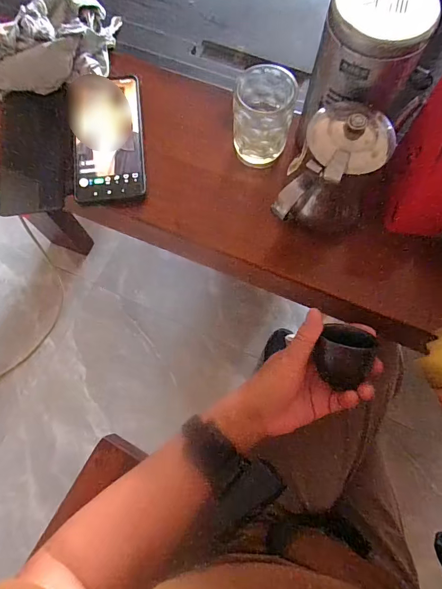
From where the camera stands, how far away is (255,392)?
0.338 metres

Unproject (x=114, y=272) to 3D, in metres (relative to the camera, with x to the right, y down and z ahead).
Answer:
(-0.309, -0.064, 1.068)

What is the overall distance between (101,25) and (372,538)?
67.8 cm

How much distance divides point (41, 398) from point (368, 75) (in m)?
1.012

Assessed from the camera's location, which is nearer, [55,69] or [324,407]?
[324,407]

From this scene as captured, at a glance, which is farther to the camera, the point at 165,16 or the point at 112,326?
the point at 112,326

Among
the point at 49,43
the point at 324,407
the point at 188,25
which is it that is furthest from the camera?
the point at 188,25

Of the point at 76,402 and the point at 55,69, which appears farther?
the point at 76,402

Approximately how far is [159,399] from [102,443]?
2.108 ft

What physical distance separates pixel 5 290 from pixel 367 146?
3.527 ft

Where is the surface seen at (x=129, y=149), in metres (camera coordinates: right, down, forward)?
(-0.101, -0.160, 0.403)

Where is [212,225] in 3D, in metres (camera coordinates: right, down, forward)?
(-0.009, -0.077, 0.410)

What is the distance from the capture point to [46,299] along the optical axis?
1.046m

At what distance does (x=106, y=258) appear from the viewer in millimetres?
1069

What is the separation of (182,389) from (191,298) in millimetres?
256

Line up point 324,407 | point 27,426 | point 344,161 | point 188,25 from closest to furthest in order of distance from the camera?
point 344,161 < point 324,407 < point 188,25 < point 27,426

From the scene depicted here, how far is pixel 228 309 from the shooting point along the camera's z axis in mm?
1045

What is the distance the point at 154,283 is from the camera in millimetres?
1074

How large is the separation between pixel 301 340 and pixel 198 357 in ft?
2.387

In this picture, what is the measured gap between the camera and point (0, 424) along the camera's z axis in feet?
3.131

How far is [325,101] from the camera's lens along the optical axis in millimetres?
339

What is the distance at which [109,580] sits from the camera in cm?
28.9

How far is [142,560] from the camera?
0.980ft
